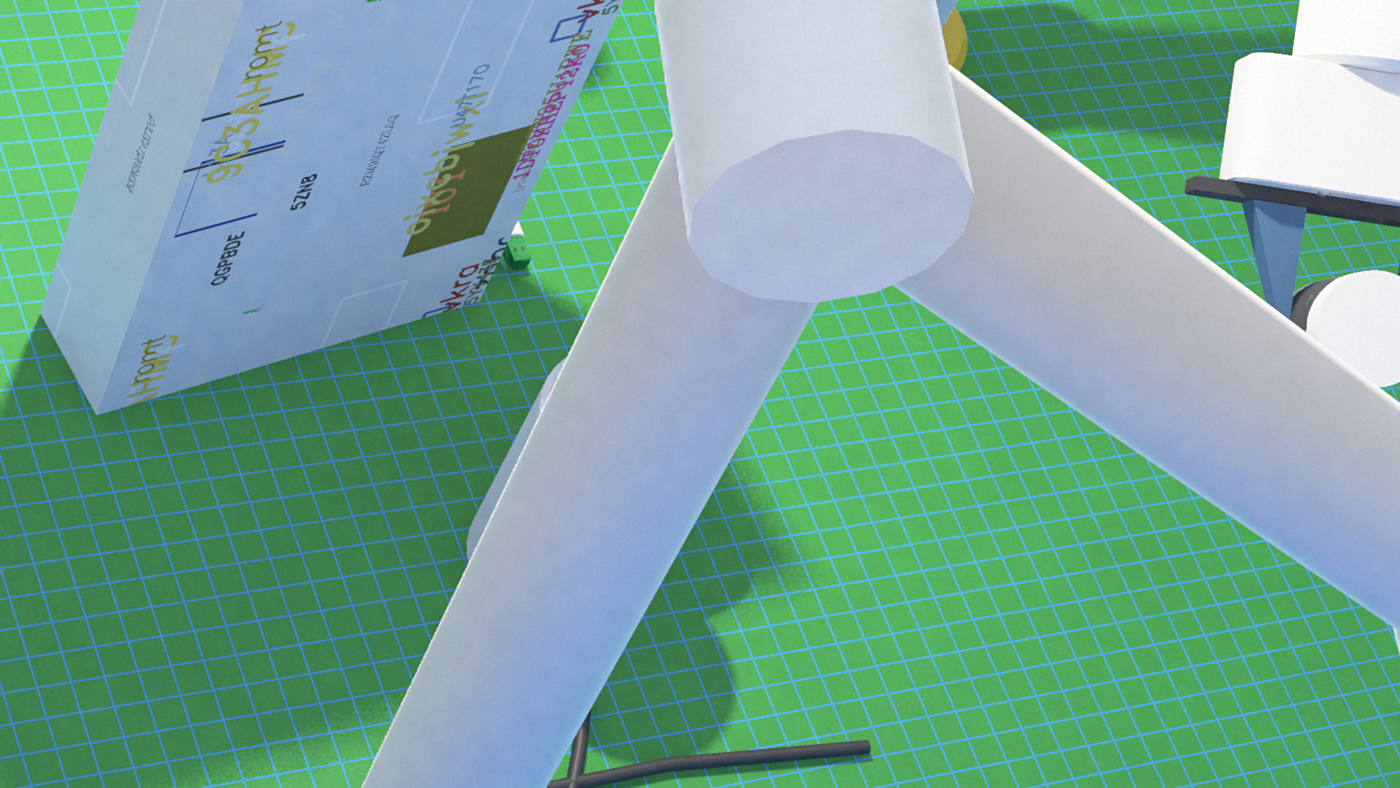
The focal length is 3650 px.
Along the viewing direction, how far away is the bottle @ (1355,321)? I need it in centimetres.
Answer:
approx. 133 centimeters
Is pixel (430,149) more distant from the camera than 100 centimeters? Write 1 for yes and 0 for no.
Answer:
1
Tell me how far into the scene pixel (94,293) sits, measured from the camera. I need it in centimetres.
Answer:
approx. 138 centimeters
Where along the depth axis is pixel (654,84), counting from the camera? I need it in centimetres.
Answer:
approx. 161 centimeters
